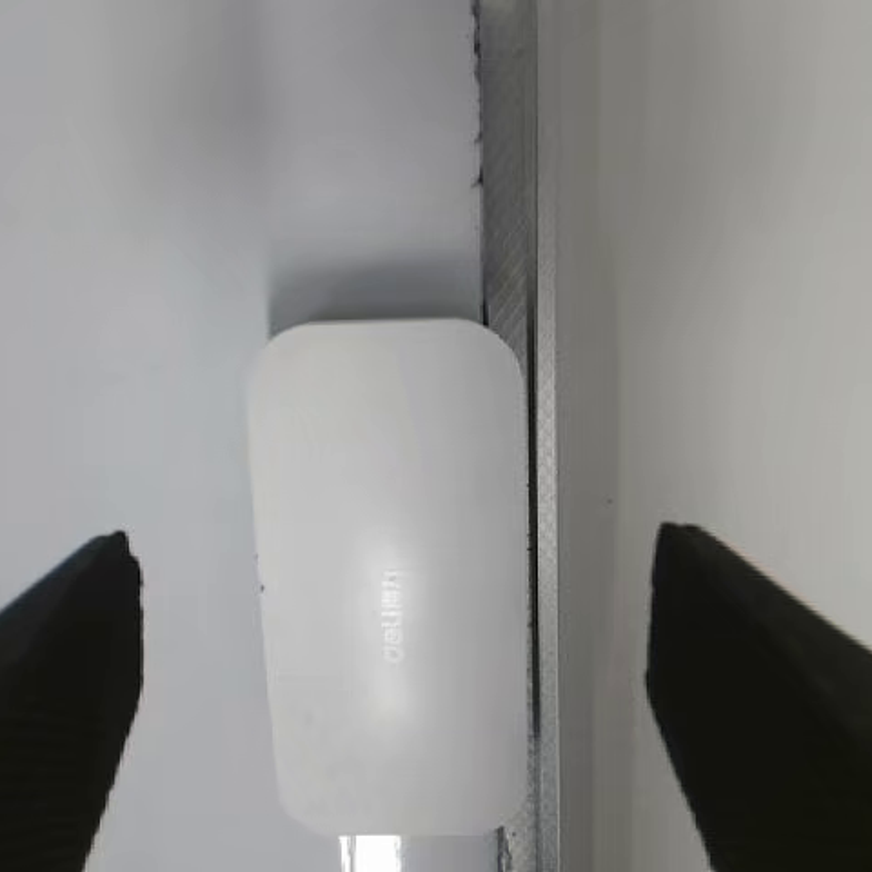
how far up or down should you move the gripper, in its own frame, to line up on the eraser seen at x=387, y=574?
Down by 2.6 in
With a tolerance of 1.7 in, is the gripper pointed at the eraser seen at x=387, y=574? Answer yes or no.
No
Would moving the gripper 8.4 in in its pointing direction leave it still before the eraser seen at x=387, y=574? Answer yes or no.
No
